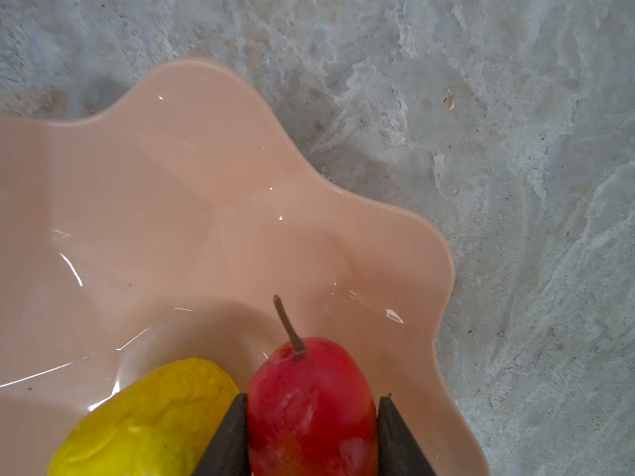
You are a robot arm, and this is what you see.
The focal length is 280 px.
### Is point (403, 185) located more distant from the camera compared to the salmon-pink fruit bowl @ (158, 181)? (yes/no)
yes

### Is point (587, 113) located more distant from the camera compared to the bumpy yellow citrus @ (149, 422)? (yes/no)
yes

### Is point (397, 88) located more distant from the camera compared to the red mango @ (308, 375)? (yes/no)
yes

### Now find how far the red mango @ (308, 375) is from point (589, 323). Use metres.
0.229 metres

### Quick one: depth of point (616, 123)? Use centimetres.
19.2 centimetres

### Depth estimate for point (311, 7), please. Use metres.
0.163 metres

